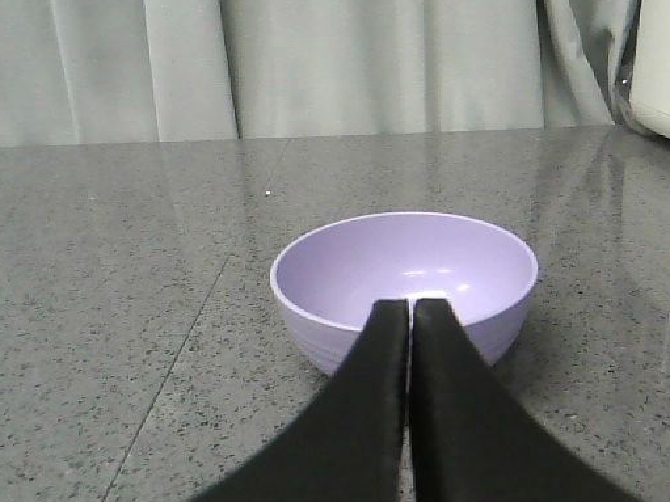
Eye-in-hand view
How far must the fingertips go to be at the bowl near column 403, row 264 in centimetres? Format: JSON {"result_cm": 26.8}
